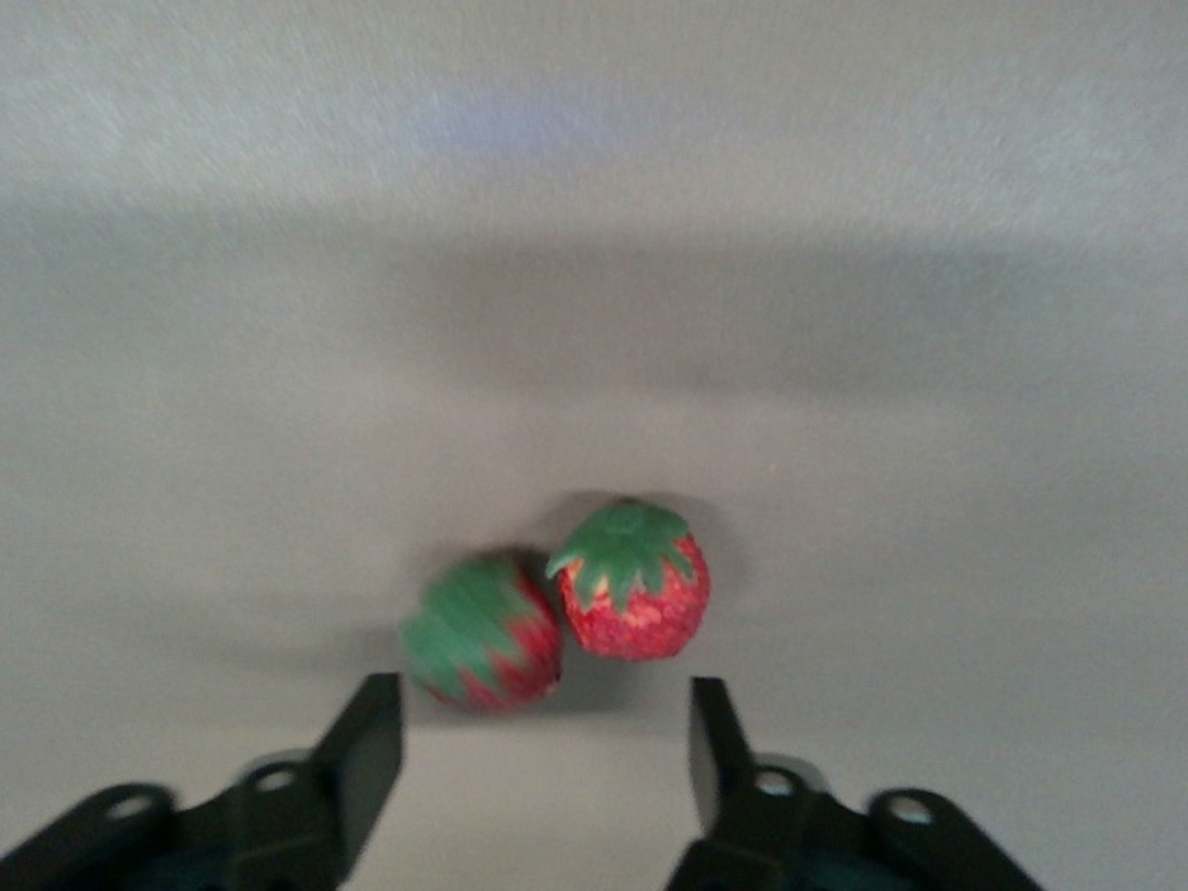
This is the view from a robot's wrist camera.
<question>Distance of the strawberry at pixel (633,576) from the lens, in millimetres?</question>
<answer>I'd say 137 millimetres.</answer>
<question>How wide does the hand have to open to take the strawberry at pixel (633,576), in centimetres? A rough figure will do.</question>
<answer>3 centimetres or so.</answer>
